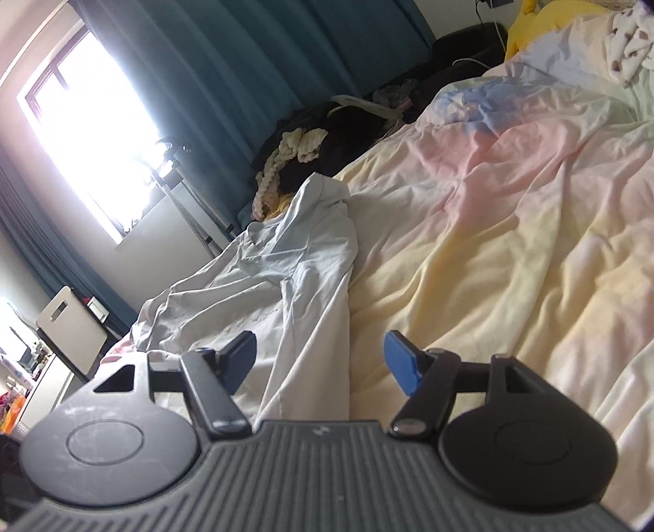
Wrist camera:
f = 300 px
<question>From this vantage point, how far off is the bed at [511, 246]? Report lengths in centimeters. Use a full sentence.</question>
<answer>The z-distance from the camera to the bed at [511, 246] is 25.0 cm.</answer>
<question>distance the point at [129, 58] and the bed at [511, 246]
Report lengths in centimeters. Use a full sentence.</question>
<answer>The direct distance between the point at [129, 58] and the bed at [511, 246] works out to 185.7 cm.</answer>
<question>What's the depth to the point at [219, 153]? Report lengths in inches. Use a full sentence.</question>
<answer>Looking through the camera, the point at [219, 153] is about 58.5 in away.</answer>
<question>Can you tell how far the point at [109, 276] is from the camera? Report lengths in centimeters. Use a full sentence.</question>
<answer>From where the picture was taken, the point at [109, 276] is about 168.4 cm away.</answer>
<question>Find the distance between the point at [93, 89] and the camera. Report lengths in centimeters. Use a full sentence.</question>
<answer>From where the picture was taken, the point at [93, 89] is about 123.0 cm away.</answer>
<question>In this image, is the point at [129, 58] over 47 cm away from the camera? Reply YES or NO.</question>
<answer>YES</answer>
